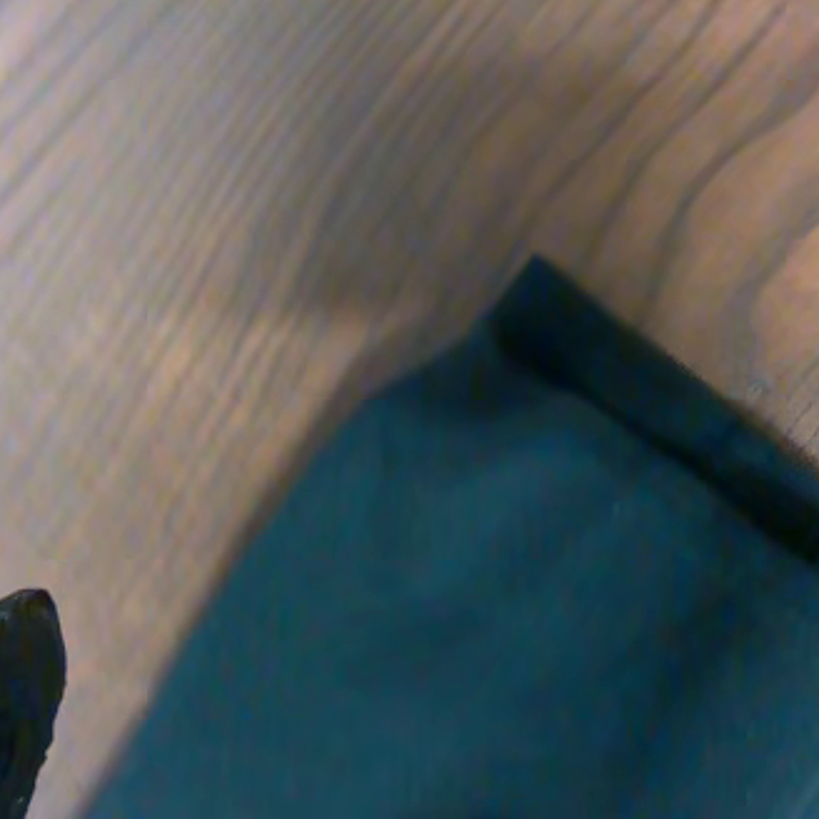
how far in front of the tool tip is the dark garment seen at x=543, y=610, along the approach
About 77 mm.

Where does the dark garment seen at x=543, y=610 sit, left or right, with respect to the gripper?
Right.

